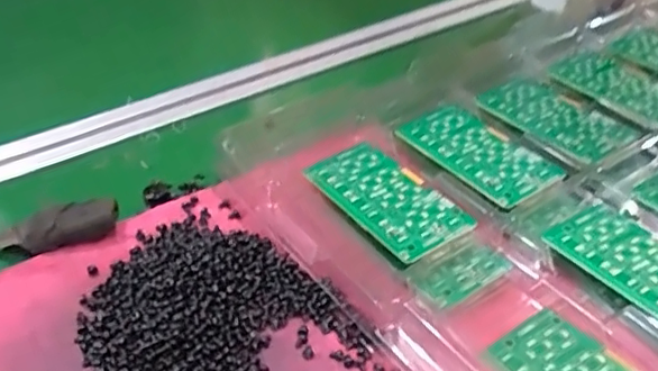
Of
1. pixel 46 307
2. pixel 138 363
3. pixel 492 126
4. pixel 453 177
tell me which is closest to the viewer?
pixel 138 363

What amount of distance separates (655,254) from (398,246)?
5.00 inches

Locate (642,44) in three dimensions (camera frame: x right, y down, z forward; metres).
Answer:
(0.235, -0.105, 0.504)

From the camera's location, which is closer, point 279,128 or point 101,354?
point 101,354

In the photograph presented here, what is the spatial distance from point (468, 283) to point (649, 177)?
0.139 m

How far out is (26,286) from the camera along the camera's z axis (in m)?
0.345

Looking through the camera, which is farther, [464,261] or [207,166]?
[207,166]

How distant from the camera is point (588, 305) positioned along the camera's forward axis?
0.322 m

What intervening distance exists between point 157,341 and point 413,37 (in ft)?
1.173

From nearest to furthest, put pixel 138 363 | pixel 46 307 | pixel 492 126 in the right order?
pixel 138 363
pixel 46 307
pixel 492 126

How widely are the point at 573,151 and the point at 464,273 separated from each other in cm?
12.0

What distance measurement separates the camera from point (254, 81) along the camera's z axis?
1.680ft

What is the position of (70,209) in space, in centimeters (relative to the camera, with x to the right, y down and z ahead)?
(-14.0, 1.3, 36.4)

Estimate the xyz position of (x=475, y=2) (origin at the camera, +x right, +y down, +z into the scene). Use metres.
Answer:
(0.135, -0.168, 0.620)

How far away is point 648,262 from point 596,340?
1.96 inches

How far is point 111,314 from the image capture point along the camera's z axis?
12.57 inches

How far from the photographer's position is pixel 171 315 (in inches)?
12.25

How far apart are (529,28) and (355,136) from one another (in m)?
0.187

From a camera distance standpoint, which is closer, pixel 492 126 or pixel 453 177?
pixel 453 177

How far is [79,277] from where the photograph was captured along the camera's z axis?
1.134ft

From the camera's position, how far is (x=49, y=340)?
31.6 centimetres

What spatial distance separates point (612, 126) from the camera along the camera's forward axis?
414 millimetres

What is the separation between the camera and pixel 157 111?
1.596 ft
